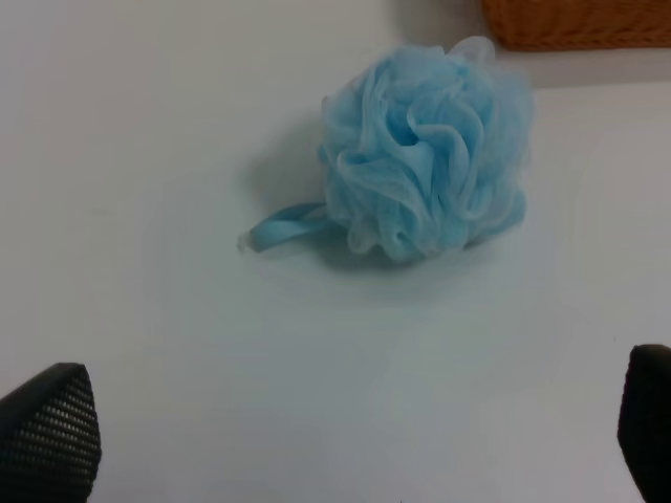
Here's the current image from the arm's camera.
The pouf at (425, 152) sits 35 centimeters from the camera.
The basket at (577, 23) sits 50 centimeters from the camera.
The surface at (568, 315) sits 40 centimeters from the camera.
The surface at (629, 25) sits 50 centimeters from the camera.
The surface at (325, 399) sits 37 centimeters from the camera.
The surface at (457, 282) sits 42 centimeters from the camera.
